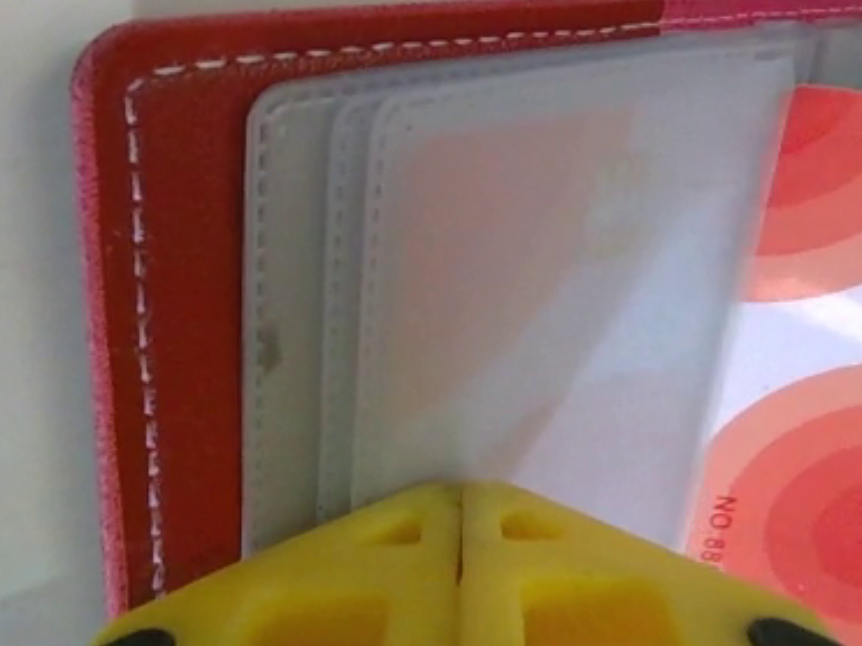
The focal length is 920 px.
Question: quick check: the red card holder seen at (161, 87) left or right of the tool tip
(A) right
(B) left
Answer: B

